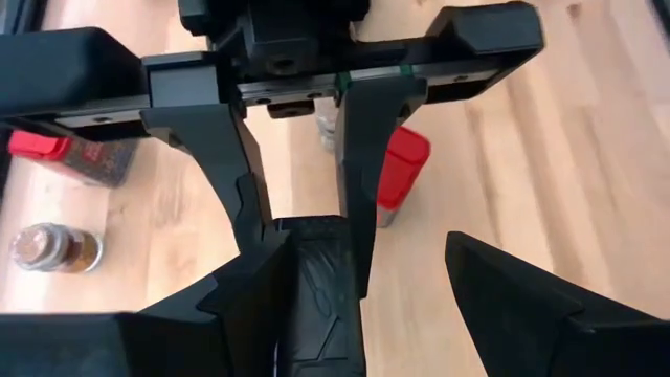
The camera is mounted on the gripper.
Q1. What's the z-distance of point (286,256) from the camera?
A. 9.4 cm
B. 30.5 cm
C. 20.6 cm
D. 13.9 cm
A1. A. 9.4 cm

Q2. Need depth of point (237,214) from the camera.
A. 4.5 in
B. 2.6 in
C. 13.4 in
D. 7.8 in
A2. A. 4.5 in

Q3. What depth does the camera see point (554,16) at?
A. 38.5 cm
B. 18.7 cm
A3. A. 38.5 cm

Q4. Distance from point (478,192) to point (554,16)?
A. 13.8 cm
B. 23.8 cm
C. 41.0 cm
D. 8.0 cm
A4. B. 23.8 cm

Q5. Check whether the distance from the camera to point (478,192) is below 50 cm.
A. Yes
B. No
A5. A. Yes

